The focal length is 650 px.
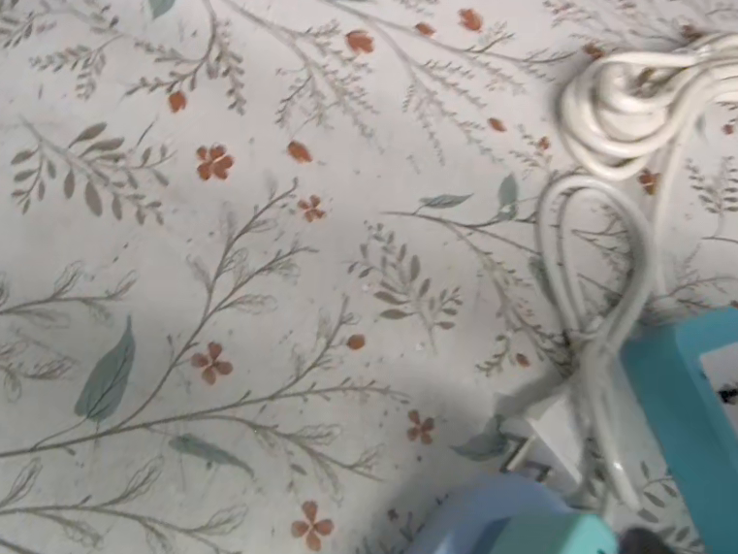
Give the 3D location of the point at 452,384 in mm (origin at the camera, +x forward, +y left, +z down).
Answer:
(275, -32, 39)

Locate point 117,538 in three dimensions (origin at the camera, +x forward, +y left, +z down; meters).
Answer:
(0.210, 0.080, 0.077)

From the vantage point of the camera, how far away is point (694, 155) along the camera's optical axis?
0.387m

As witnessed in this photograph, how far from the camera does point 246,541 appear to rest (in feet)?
0.740

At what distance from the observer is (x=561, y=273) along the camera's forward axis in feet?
1.035

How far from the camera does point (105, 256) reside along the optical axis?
0.236 m

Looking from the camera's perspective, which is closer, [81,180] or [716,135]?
[81,180]

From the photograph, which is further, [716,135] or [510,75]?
[716,135]

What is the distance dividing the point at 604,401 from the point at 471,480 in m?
0.063

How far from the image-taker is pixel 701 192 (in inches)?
14.83

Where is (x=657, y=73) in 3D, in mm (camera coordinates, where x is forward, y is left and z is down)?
(367, -156, -106)

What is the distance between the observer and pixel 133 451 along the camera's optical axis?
219mm

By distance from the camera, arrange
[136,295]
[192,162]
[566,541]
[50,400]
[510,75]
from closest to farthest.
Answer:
[566,541], [50,400], [136,295], [192,162], [510,75]

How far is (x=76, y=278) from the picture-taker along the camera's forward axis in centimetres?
22.9

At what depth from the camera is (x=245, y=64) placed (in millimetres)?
290

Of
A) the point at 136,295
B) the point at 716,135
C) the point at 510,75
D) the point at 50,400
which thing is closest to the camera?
the point at 50,400

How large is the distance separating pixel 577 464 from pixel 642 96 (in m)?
0.173

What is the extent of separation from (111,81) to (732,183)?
0.340 meters

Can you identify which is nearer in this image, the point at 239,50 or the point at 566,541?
the point at 566,541

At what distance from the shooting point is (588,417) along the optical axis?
10.95 inches

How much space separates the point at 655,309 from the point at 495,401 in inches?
3.68

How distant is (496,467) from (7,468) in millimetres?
176

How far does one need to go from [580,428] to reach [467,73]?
0.172 meters
